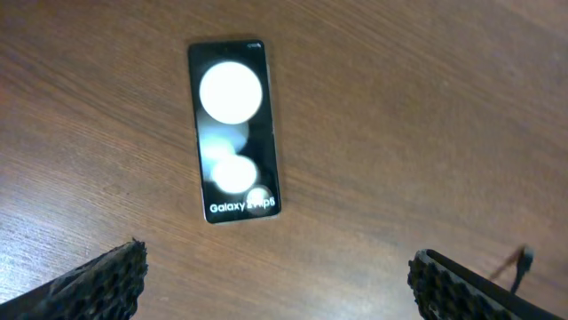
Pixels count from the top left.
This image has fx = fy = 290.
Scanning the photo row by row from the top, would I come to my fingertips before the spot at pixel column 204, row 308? Yes.
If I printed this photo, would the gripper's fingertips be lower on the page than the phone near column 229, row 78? Yes.
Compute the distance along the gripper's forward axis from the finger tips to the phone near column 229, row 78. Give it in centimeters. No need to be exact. 20cm.
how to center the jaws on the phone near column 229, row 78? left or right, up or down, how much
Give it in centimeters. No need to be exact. Left 5cm / up 2cm.
